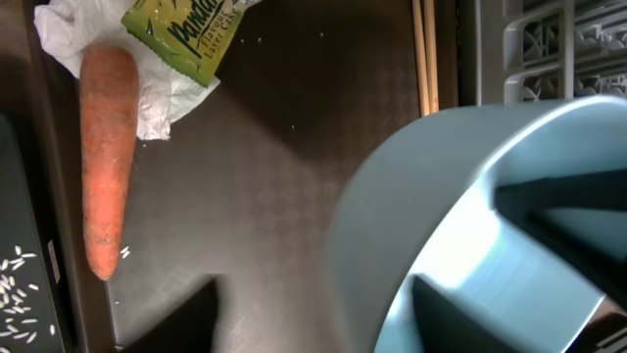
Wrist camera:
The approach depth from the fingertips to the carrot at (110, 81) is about 103 mm.
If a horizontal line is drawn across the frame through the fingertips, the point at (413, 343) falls below it.
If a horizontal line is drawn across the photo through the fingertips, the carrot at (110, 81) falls above it.
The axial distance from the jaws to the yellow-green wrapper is 141 mm.
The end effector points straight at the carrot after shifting 110 mm left and 43 mm up.
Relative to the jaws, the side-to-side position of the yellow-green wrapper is 78 mm left.
